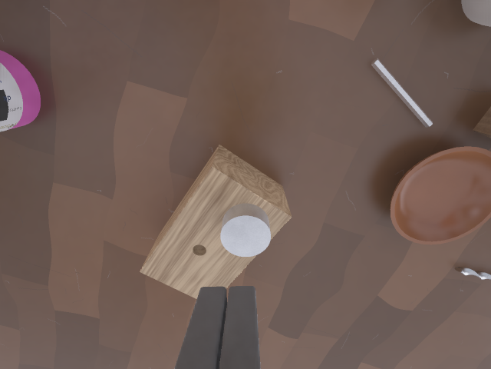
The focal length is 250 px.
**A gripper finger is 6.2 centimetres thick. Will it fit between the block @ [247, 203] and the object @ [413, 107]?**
Yes

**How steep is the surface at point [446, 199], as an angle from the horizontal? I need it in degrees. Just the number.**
0

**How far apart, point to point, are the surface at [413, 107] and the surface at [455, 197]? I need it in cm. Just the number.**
8.5

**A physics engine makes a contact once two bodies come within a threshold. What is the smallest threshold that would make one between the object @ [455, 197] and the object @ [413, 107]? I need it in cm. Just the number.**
1.8

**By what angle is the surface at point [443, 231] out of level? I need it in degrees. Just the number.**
52

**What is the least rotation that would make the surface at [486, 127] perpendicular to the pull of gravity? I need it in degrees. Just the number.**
90

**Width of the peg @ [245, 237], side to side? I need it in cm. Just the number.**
2.9

